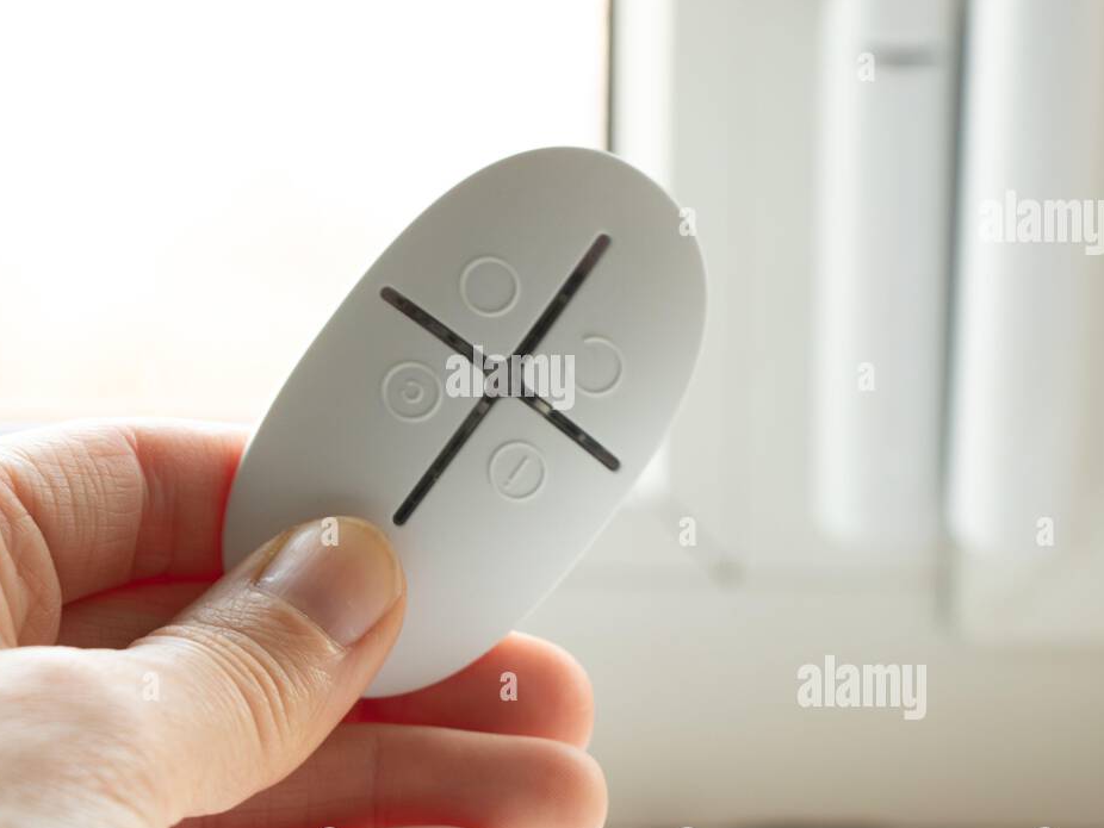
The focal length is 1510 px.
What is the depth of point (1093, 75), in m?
0.20
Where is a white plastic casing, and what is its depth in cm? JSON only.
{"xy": [1022, 276], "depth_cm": 19.9}
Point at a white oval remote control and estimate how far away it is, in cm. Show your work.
Pixel: (489, 394)
Endpoints: (368, 692), (643, 176)
Size in pixels = sqrt((643 - 368)^2 + (692 - 176)^2) = 585 px
Physical size: about 6.5 cm
Depth = focal length * physical size / size in pixels = 1510 * 6.5 / 585 = 16.8 cm
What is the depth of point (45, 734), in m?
0.14
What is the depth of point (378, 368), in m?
0.17
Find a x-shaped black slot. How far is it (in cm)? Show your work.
Pixel: (488, 402)
Endpoints: (397, 523), (602, 235)
Size in pixels = sqrt((602 - 397)^2 + (523 - 235)^2) = 354 px
Physical size: about 3.9 cm
Depth = focal length * physical size / size in pixels = 1510 * 3.9 / 354 = 16.6 cm
